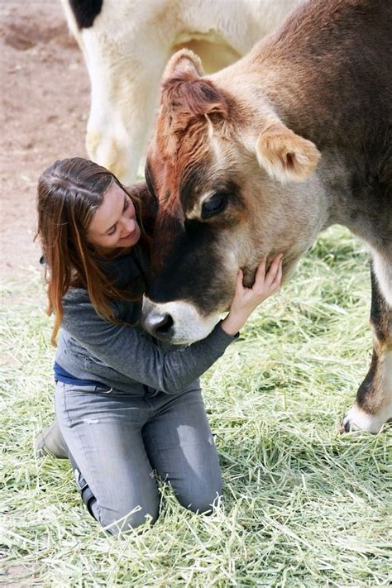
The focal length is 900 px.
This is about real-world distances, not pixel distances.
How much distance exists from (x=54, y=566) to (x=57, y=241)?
1192mm

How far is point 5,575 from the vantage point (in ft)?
10.7

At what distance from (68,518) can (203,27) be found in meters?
3.21

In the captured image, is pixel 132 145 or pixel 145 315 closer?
pixel 145 315

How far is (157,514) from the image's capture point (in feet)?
11.8

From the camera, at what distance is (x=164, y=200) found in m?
3.29

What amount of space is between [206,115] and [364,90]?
0.74 metres

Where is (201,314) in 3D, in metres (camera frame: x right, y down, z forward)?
(0.02, 0.08, 3.36)

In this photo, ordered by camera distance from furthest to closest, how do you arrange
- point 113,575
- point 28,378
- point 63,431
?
point 28,378 → point 63,431 → point 113,575

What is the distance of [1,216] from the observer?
7.06 meters

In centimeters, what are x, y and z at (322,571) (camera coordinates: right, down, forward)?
(45, 99, 321)

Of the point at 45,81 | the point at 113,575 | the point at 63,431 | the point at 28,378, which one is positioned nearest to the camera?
the point at 113,575

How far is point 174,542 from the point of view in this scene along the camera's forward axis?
3322mm

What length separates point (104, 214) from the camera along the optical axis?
10.8 ft

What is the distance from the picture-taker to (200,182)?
10.5 ft

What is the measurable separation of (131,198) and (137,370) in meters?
0.68

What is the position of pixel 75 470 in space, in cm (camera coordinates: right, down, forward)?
(-50, 73, 373)

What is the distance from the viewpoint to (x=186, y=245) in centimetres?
328

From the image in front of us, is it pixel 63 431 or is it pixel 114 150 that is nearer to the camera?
pixel 63 431

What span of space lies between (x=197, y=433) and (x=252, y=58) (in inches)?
60.9

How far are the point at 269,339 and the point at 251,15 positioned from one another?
1979 millimetres

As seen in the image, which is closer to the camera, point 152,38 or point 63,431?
point 63,431

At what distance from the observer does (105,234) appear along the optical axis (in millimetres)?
3365
